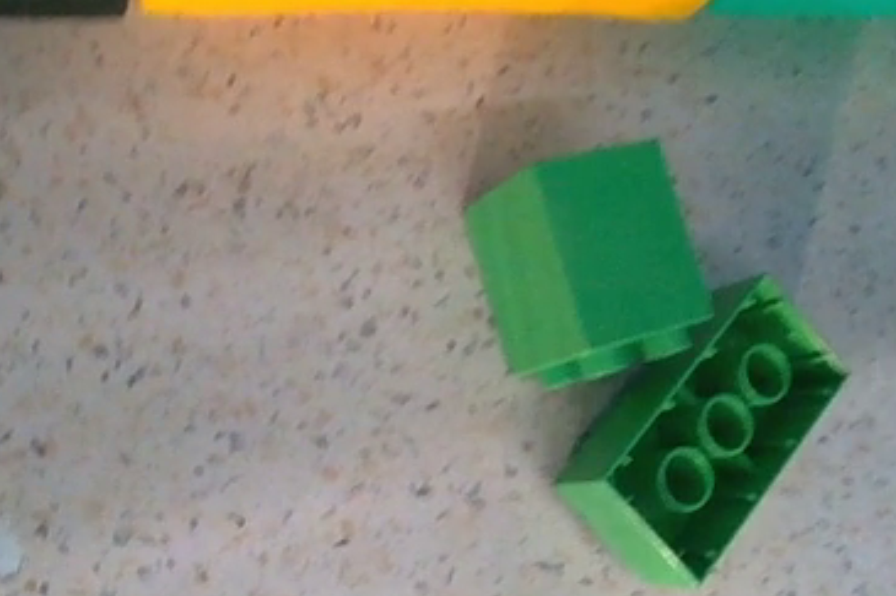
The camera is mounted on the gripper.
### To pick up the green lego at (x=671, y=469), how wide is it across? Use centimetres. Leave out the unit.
3.6

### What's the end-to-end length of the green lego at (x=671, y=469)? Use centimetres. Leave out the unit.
6.7

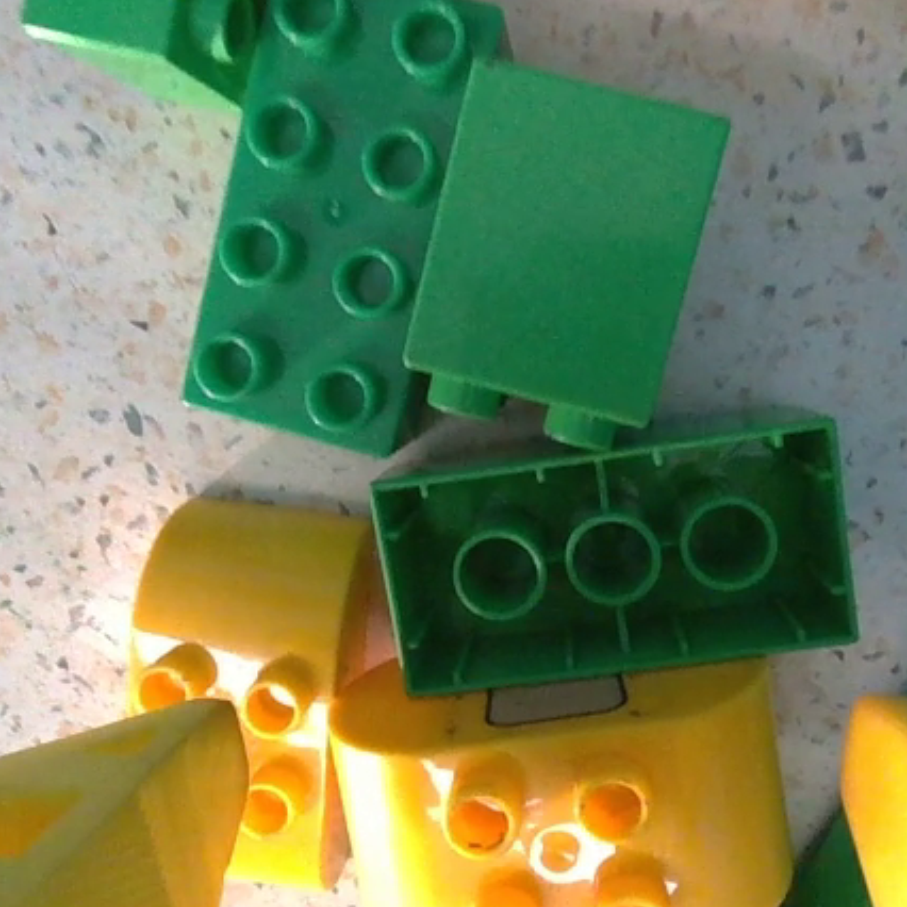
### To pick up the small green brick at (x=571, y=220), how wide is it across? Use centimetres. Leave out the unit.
3.1

